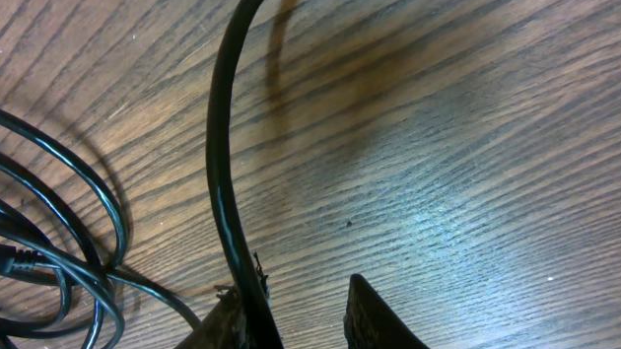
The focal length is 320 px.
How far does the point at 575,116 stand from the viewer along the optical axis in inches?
3.98

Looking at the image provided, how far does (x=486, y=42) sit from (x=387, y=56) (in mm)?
29

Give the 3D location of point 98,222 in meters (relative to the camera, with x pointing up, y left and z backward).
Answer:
(-0.023, 0.101, -0.150)

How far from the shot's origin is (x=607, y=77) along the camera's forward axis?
0.095 meters

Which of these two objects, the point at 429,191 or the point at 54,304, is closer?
the point at 429,191

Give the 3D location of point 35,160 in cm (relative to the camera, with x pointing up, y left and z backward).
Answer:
(0.6, 12.2, -14.0)

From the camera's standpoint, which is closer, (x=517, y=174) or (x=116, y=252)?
(x=517, y=174)

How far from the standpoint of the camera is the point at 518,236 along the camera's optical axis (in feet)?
0.398

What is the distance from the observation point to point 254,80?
11.1cm

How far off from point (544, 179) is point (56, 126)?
190 millimetres

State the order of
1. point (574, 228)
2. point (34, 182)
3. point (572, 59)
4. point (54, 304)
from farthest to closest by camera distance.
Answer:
1. point (54, 304)
2. point (34, 182)
3. point (574, 228)
4. point (572, 59)

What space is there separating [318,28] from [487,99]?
0.194ft

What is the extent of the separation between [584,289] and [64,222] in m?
0.226

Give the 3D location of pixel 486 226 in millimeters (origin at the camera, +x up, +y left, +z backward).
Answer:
(-20, -67, -122)

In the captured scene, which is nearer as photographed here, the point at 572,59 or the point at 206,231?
the point at 572,59

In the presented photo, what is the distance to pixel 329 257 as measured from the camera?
0.455 feet

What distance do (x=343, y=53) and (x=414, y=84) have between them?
0.083ft

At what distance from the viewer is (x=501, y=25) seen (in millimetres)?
94

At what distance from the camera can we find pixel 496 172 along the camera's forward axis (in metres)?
0.112

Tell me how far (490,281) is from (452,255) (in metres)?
0.020

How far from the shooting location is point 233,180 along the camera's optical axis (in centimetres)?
13.0

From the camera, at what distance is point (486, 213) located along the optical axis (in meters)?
0.120

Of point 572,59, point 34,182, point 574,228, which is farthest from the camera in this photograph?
point 34,182
